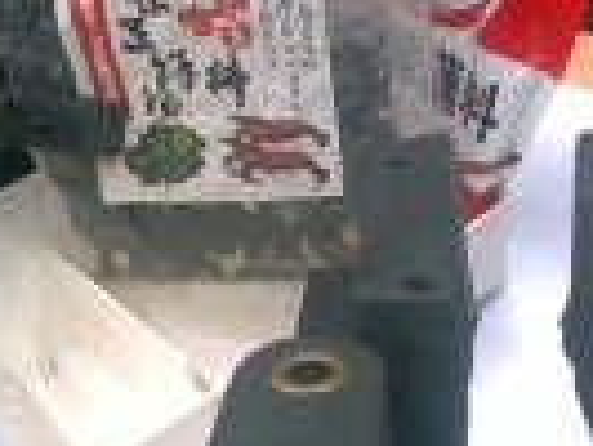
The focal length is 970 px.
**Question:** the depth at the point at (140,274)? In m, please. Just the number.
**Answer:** 0.422

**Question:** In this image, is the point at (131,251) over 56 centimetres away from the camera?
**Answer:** No.

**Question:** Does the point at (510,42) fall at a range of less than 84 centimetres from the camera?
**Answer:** Yes.

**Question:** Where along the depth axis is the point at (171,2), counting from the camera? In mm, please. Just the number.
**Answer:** 340

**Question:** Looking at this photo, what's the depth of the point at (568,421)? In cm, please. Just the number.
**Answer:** 36.7

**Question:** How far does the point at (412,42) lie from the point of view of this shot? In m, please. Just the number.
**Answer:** 0.341

